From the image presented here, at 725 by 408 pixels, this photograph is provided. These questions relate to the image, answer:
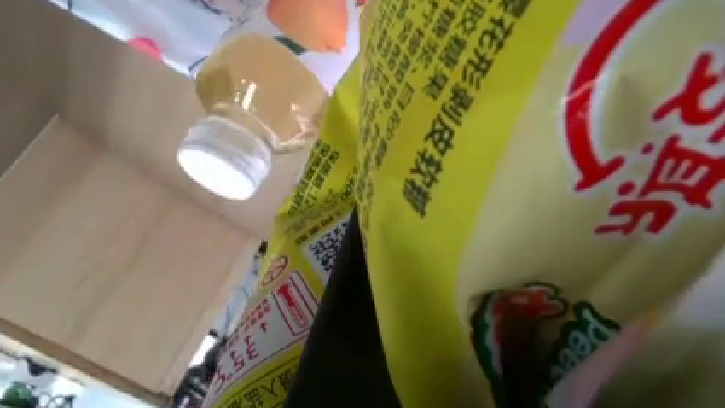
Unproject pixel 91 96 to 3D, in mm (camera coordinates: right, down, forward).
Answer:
(-304, -121, 648)

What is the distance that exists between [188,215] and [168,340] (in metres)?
0.169

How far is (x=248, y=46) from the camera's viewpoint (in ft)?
0.841

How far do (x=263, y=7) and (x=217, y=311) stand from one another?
0.579 m

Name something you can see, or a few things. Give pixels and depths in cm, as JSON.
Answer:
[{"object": "packet", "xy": [572, 151], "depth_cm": 5.4}]

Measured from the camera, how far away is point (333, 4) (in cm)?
27.1

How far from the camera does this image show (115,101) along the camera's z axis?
24.86 inches

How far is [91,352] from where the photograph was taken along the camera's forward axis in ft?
2.316

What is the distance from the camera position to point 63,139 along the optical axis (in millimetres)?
736

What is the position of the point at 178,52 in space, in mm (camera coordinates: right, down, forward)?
(-113, -94, 351)

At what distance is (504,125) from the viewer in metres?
0.058

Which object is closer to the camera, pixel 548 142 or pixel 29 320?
pixel 548 142

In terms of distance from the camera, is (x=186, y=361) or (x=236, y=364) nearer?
(x=236, y=364)

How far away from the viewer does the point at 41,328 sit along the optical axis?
687 millimetres

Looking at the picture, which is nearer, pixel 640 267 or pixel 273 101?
pixel 640 267

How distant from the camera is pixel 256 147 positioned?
0.249m

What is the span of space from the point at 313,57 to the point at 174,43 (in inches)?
5.07

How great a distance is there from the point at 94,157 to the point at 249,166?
0.586m
